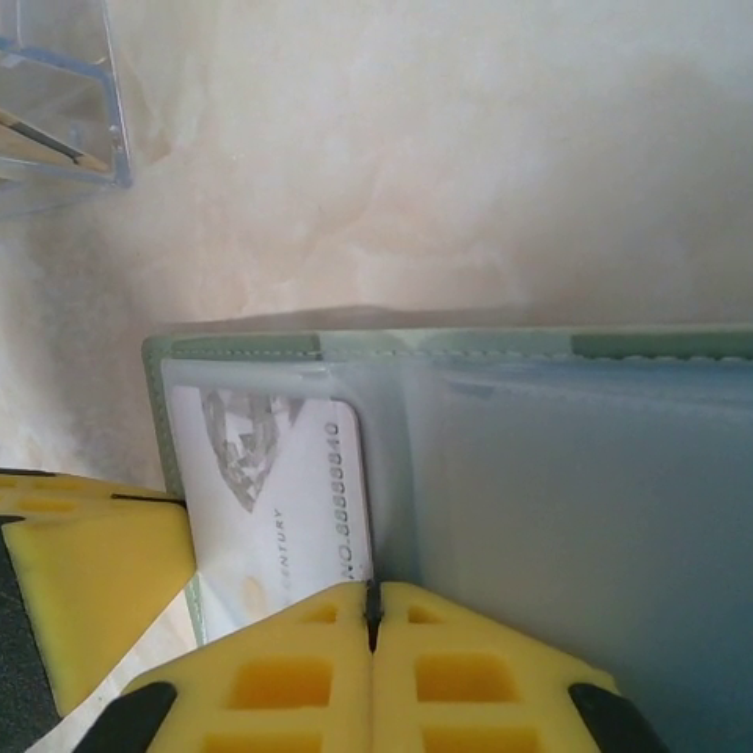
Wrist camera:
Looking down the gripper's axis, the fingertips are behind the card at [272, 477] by 20mm.
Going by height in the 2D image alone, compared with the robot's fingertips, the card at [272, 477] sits higher.
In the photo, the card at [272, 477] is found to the left of the gripper.
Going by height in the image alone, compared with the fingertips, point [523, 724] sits lower.
